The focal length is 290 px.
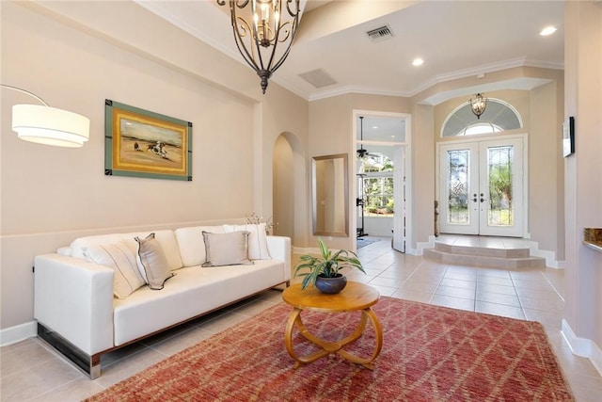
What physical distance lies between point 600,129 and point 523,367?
1795mm

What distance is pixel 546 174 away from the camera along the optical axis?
4973mm

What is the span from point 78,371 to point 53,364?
0.25m

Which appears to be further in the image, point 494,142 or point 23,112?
point 494,142

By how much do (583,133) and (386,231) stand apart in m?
7.40

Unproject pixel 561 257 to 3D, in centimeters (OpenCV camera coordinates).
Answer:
(431, 93, 480)

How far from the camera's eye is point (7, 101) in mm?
2352

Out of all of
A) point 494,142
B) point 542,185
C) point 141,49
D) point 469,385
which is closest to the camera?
point 469,385

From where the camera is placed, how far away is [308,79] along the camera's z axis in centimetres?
545

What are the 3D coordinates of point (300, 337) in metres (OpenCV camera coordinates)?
(0.00, 1.14, 2.41)

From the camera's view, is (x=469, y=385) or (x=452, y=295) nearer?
(x=469, y=385)

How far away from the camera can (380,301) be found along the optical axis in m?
3.29

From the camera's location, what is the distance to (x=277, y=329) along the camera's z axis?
101 inches

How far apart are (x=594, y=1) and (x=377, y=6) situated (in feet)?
6.82

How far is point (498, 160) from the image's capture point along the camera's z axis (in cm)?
702

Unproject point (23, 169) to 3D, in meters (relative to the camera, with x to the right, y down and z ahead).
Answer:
(-2.32, -0.26, 2.43)

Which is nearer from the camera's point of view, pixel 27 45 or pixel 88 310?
pixel 88 310

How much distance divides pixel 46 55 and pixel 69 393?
271 cm

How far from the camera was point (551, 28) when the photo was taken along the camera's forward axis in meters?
3.79

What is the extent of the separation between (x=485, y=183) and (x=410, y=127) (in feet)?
8.97

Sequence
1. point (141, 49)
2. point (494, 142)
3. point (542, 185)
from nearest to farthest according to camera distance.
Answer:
point (141, 49) < point (542, 185) < point (494, 142)

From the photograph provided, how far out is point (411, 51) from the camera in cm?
441

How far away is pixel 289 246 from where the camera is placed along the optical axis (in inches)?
145
